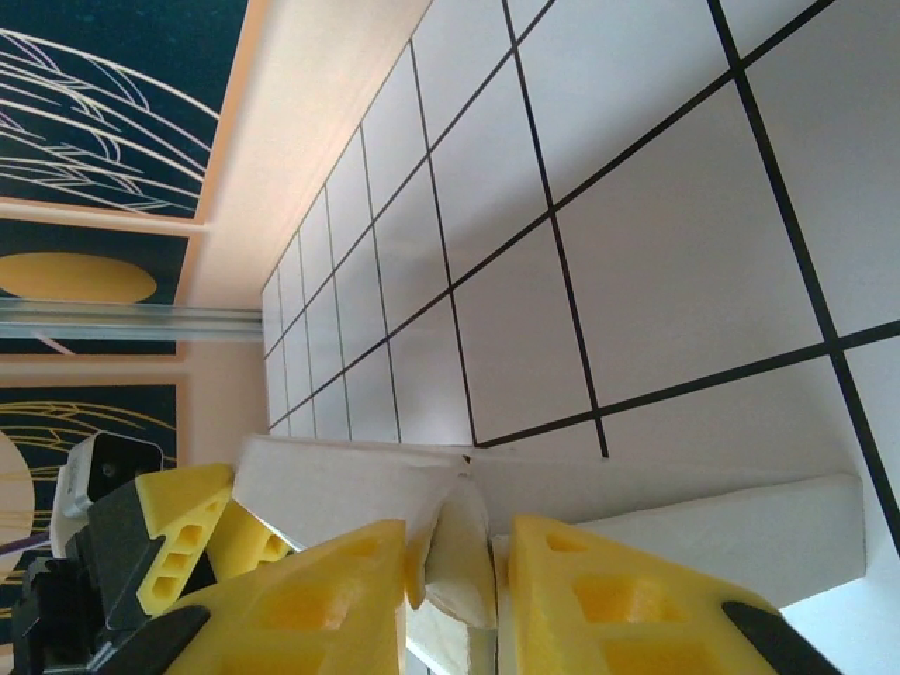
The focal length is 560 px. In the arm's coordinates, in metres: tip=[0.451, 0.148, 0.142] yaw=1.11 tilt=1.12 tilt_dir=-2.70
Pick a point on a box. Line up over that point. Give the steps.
Box: pixel (675, 498)
Going straight down, the gripper lands at: (606, 524)
Offset right in the picture ≈ 0.001 m
Offset up in the picture ≈ 0.003 m
Picture right, in the arm's axes = (cos(yaw), sin(yaw)) = (cos(1.11), sin(1.11)) = (0.445, 0.896)
Picture up, in the arm's axes = (-sin(yaw), cos(yaw)) = (-0.896, 0.445)
Move = offset right × picture right + offset up × picture up = 0.001 × (0.445, 0.896) + 0.003 × (-0.896, 0.445) = (-0.002, 0.002) m
Target = tip + move = (0.451, 0.148) + (-0.002, 0.002) = (0.449, 0.150) m
Length of the move = √((-0.002)² + 0.002²) = 0.003 m
Lined up before the move (within 0.02 m)? 0.003 < 0.02, so yes
